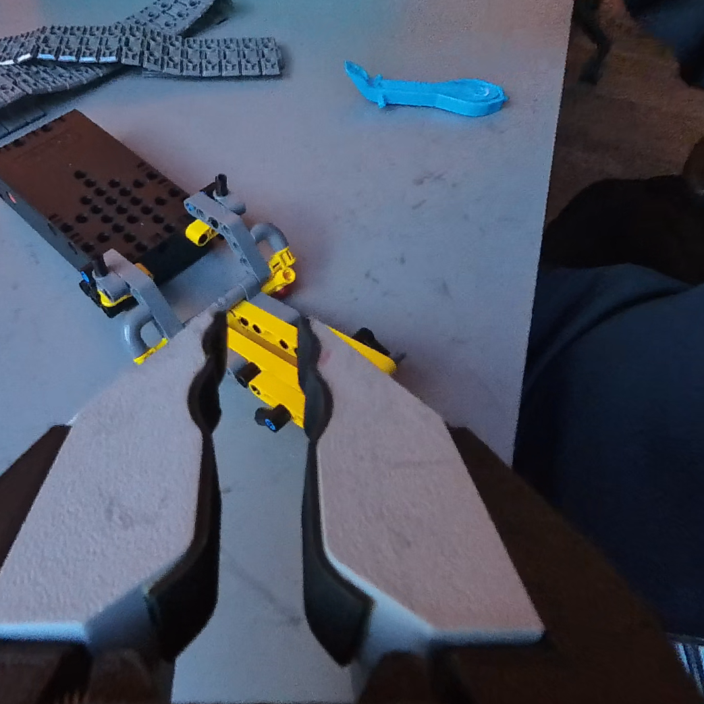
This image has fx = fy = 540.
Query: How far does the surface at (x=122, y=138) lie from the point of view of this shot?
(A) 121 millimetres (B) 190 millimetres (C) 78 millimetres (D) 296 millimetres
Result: D
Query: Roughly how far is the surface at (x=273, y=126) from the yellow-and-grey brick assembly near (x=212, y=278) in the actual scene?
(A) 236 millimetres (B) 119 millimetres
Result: B
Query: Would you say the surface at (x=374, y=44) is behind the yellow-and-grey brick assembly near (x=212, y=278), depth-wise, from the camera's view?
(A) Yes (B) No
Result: A
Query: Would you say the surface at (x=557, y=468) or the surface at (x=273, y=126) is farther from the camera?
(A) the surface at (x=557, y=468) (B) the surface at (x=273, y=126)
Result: B
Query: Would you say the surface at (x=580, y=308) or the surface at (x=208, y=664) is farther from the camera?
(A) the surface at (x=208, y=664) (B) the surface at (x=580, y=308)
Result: B
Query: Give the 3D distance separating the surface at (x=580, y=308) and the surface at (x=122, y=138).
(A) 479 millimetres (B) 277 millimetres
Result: B
